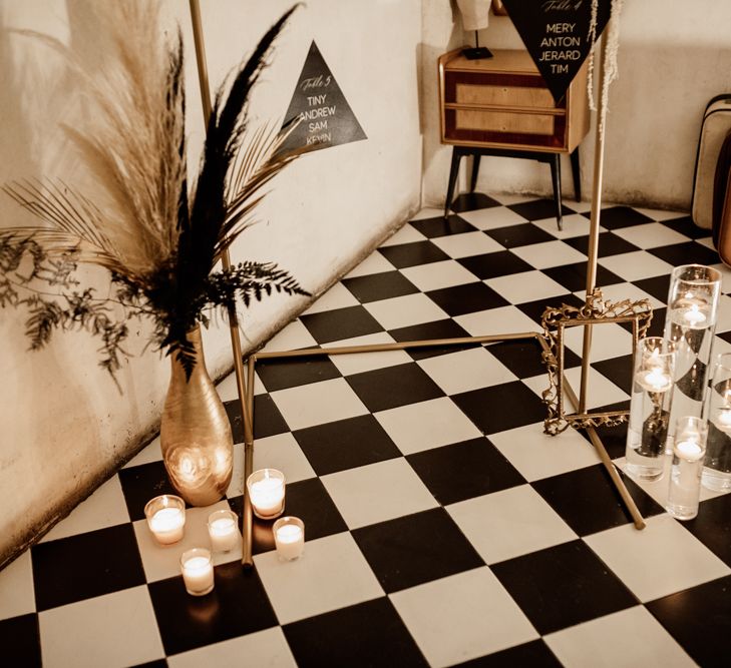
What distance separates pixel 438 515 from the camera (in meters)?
2.36

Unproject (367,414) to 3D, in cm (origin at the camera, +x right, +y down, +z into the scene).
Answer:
(1, 27, 282)

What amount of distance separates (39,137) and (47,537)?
109 centimetres

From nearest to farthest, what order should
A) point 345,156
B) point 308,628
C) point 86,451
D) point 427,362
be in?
point 308,628, point 86,451, point 427,362, point 345,156

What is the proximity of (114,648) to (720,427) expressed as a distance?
1676 millimetres

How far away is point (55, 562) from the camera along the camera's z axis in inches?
89.0

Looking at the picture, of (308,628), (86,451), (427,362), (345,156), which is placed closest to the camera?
(308,628)

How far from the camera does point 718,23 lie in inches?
156

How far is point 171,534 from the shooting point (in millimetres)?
2264

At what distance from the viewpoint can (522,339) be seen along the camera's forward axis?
320cm

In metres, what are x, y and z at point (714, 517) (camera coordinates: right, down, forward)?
(0.95, 0.50, 2.31)

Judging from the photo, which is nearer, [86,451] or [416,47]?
[86,451]

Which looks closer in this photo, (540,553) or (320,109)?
(540,553)

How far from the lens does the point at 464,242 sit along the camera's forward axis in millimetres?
4078

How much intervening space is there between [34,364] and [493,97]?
2.61 meters

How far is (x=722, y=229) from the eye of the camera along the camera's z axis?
3.63 metres

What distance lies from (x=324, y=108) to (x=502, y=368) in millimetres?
1260

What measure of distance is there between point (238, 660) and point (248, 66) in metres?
1.35

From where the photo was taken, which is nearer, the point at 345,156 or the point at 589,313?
the point at 589,313

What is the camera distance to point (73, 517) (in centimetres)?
243

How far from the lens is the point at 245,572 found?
7.18 ft

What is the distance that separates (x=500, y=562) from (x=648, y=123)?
2889 mm

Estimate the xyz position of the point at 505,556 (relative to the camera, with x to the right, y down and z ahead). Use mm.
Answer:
(365, 579, 2199)
